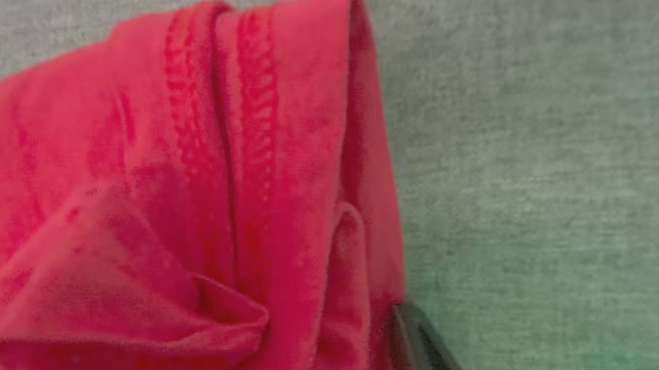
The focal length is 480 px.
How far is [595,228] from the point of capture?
0.285ft

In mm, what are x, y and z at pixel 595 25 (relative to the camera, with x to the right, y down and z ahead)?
(47, -28, 92)

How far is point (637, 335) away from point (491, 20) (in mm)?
62

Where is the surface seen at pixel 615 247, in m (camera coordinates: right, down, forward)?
(0.049, 0.011, 0.086)

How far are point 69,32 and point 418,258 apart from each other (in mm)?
94

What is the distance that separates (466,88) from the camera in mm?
94

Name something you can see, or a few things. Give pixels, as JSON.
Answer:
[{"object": "garment", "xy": [53, 274]}, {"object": "stitched hem", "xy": [249, 81]}]

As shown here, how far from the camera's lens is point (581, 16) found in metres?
0.092

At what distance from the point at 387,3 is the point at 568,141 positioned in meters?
0.043

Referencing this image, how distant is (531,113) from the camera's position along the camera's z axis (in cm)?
9.1

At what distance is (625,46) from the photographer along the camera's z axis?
9.1 cm

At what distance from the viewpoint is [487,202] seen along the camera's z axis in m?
0.090

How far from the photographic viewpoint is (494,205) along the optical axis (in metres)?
0.090

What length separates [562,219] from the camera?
0.088 metres

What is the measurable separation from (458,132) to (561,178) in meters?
0.020
